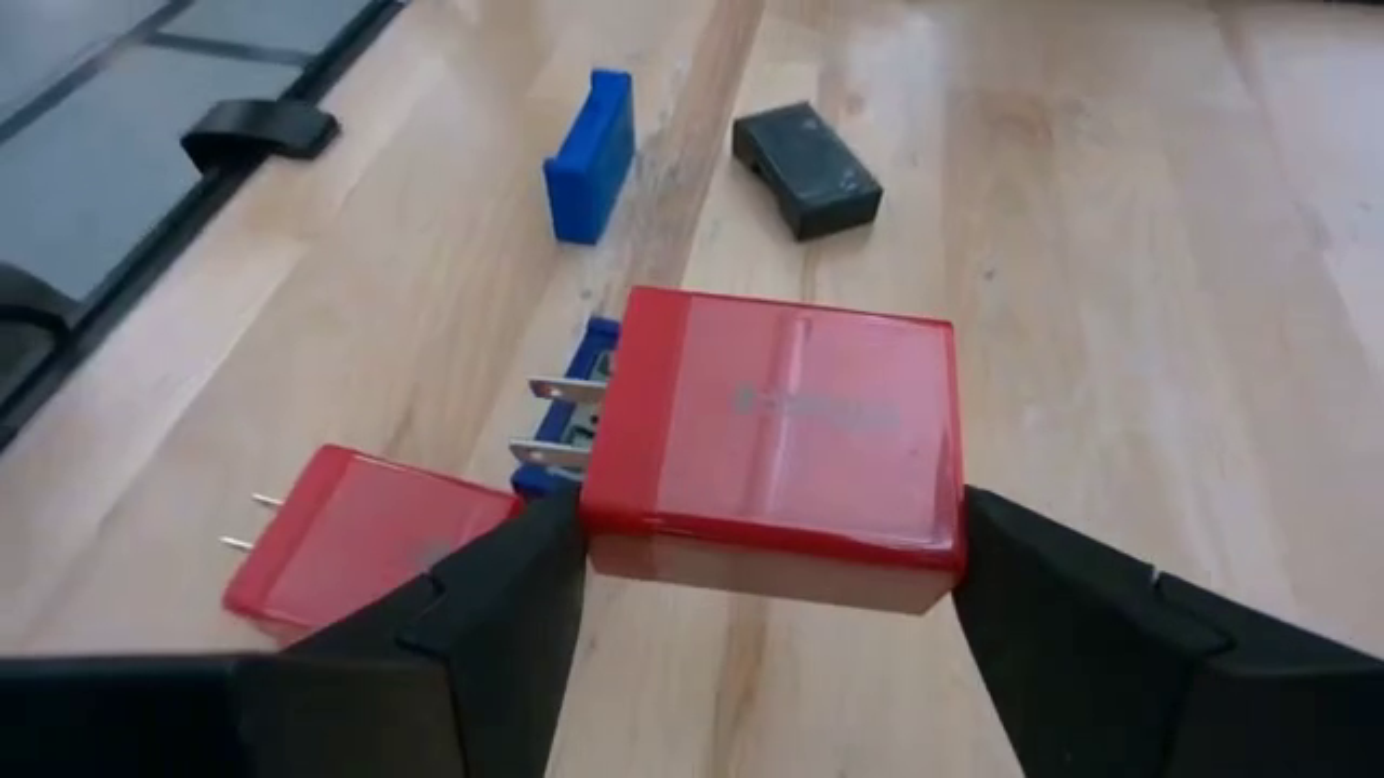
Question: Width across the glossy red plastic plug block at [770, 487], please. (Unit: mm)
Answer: Approx. 53 millimetres.

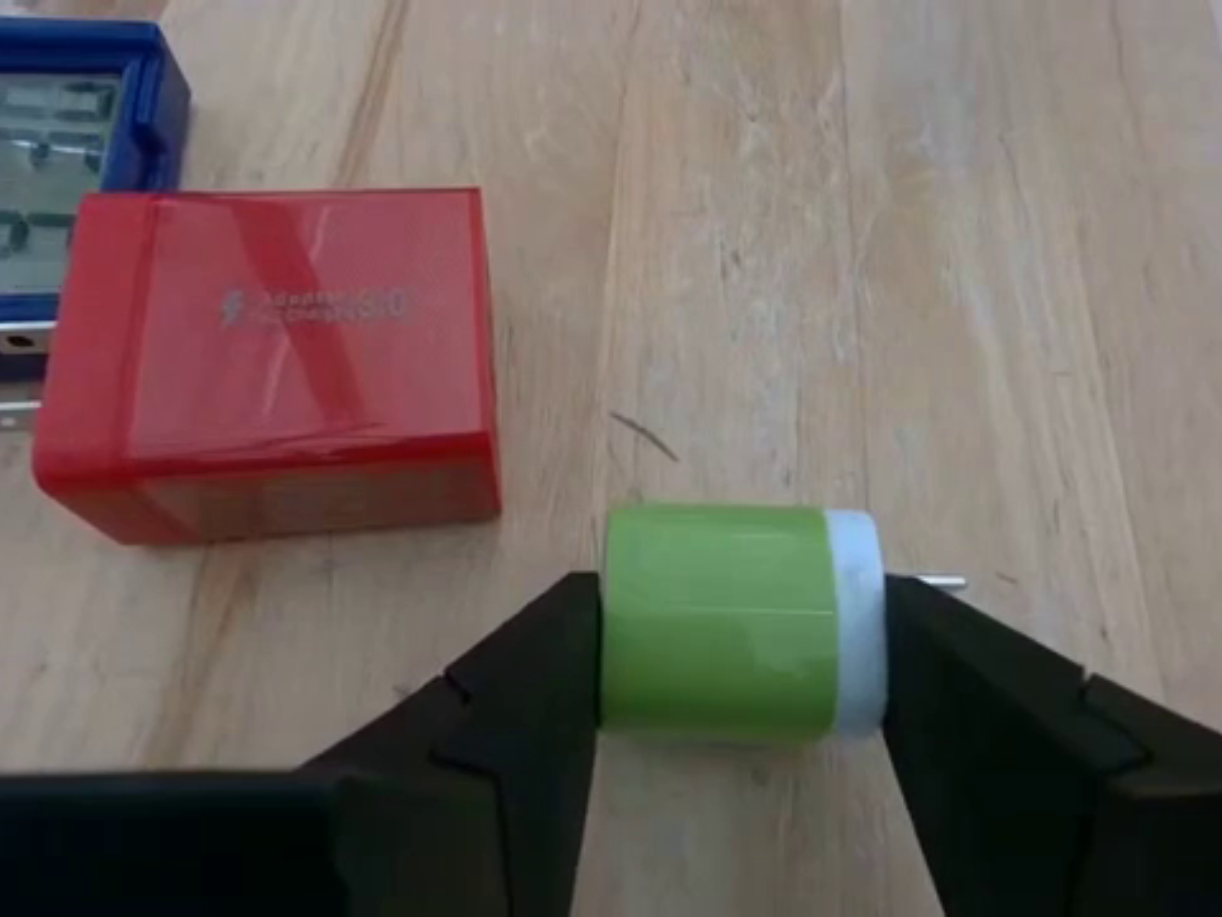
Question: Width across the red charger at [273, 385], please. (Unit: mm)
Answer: Approx. 55 millimetres.

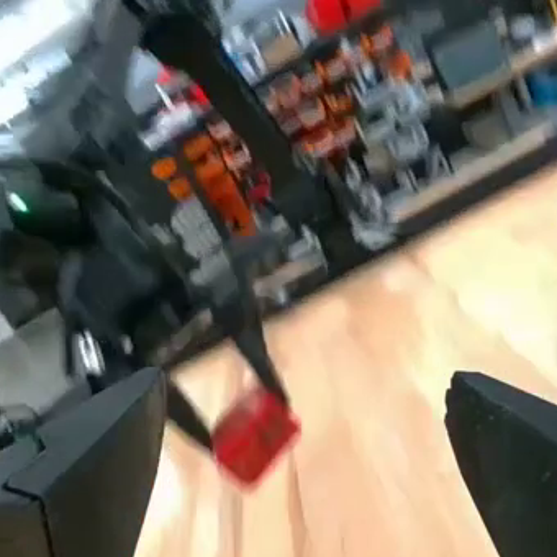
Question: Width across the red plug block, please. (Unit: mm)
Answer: Approx. 48 millimetres.

